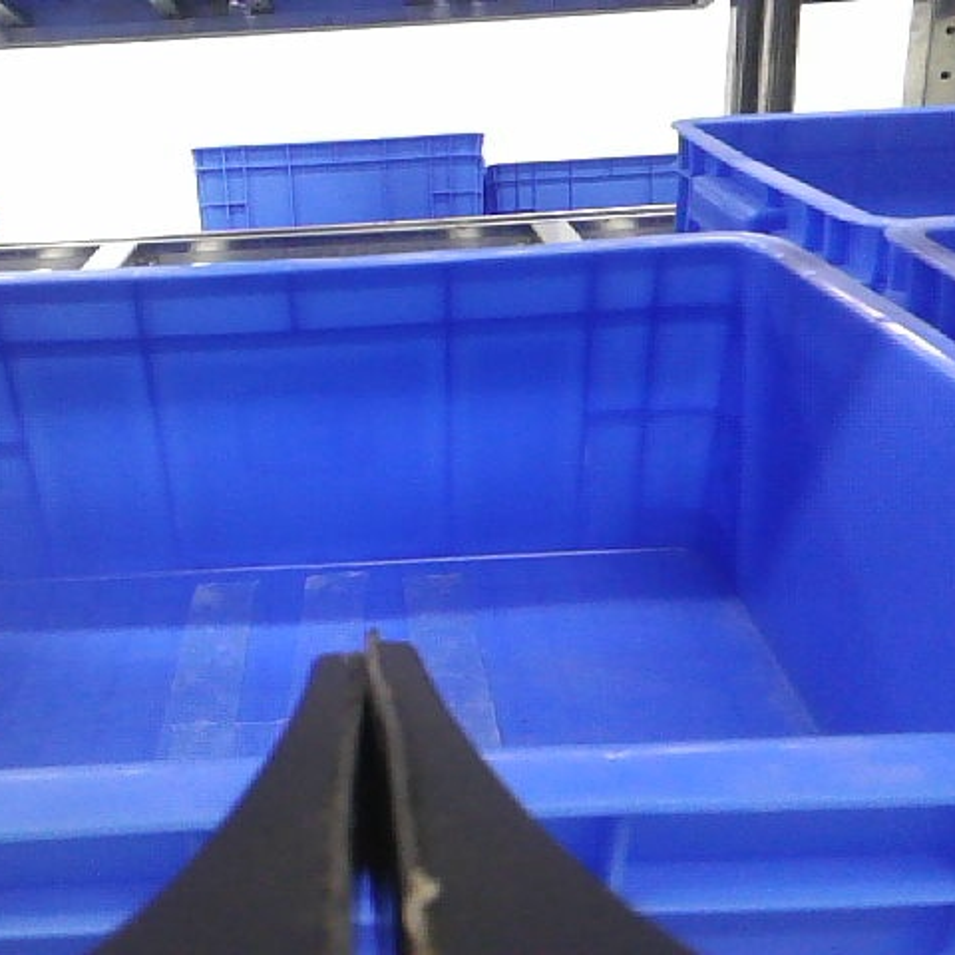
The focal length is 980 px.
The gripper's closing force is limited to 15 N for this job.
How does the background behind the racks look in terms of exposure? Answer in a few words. Very bright and overexposed
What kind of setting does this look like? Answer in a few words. Storage racks with plastic bins
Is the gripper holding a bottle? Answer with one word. No
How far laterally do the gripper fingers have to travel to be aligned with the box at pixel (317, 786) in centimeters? 0.5 cm left
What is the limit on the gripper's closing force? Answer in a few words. 15 N
